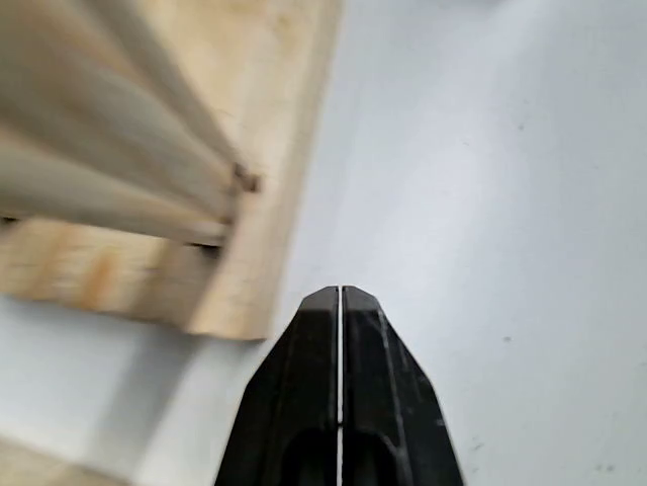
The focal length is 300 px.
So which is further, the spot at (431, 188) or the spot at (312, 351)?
The spot at (431, 188)
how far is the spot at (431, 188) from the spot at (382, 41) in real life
85 mm
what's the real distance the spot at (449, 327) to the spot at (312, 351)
84 mm
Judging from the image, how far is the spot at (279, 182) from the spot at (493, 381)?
121 mm
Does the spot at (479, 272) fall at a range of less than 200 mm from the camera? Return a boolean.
True
